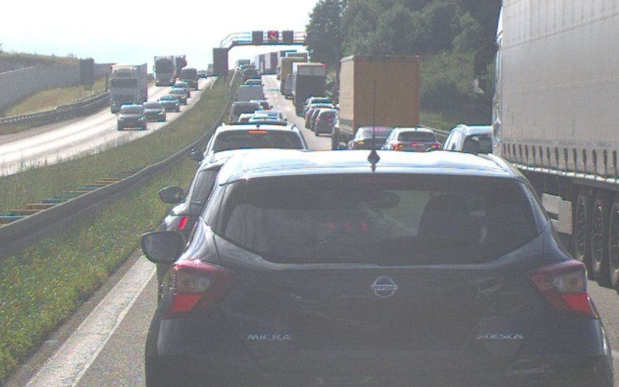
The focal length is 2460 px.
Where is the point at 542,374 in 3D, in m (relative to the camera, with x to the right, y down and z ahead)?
(0.82, 0.63, 8.68)

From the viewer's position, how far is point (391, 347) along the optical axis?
28.3ft

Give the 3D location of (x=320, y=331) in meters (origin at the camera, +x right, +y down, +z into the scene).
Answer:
(0.04, 0.48, 8.70)

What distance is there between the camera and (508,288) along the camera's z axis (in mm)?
8752

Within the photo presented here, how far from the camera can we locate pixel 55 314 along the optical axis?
18.8 metres

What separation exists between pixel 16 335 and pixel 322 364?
8297 millimetres

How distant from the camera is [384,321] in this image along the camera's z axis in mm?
8666

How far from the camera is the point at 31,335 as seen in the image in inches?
661

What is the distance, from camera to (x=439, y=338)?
8.73 m

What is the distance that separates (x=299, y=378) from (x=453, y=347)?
1.84 feet

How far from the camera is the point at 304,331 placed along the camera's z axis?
8.64 metres

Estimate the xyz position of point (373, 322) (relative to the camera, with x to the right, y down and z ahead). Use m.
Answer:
(0.23, 0.45, 8.64)

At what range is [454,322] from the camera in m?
8.81

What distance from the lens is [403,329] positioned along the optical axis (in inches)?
344

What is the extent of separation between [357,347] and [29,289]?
1068 centimetres

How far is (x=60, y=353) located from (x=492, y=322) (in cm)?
881
